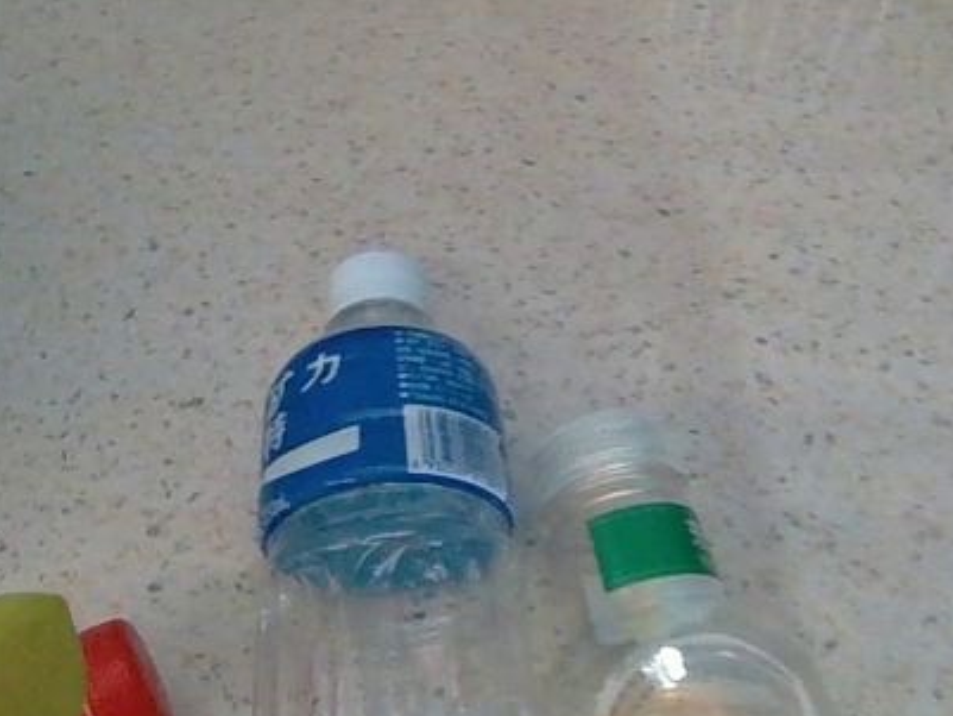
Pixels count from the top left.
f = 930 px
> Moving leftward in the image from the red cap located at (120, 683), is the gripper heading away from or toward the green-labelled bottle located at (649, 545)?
away from
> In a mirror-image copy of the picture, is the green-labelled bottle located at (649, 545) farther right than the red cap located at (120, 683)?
no
